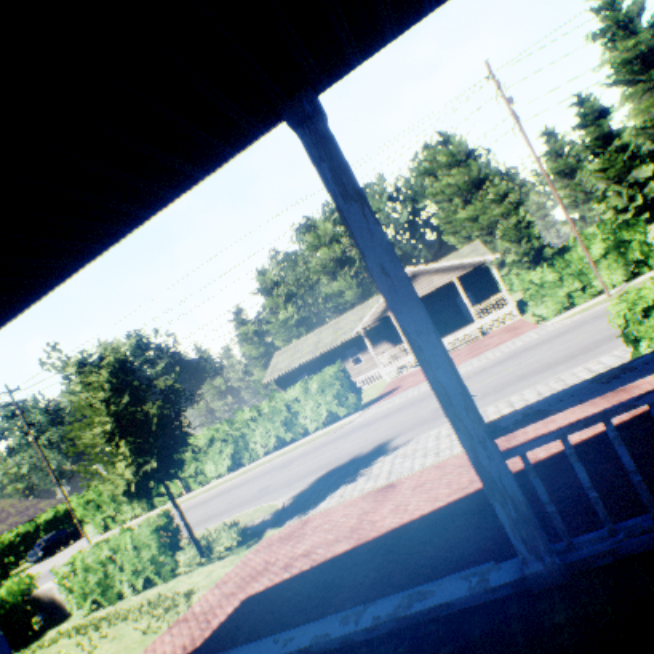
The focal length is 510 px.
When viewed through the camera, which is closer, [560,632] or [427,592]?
[560,632]

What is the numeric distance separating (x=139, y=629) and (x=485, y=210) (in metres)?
76.3

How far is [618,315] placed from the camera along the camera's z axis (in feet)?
36.6

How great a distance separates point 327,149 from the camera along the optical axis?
338 cm

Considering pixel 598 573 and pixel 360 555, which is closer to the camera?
pixel 598 573

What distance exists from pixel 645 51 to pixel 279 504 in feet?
252

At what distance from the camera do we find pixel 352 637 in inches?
140

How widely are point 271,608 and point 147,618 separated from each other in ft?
14.8

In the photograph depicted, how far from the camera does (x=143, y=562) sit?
13491 millimetres

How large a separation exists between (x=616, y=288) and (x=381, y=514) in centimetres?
2073

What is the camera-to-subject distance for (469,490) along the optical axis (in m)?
8.77

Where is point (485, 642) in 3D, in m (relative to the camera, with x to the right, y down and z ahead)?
(0.94, 1.88, 2.92)

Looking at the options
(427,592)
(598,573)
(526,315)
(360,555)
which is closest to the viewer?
(598,573)

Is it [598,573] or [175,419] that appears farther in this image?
[175,419]

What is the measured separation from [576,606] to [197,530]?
18696 millimetres

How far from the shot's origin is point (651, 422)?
25.8 ft

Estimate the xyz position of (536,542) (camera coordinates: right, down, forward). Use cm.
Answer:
(132, 138, 319)

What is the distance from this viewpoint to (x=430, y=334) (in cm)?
328

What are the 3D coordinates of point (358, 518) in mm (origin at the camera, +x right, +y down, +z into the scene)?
(659, 4052, 10421)

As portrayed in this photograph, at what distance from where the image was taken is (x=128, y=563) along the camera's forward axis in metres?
13.5

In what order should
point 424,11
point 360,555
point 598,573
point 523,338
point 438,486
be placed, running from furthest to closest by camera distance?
1. point 523,338
2. point 438,486
3. point 360,555
4. point 424,11
5. point 598,573

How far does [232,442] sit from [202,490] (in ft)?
11.4

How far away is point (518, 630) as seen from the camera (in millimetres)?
2891
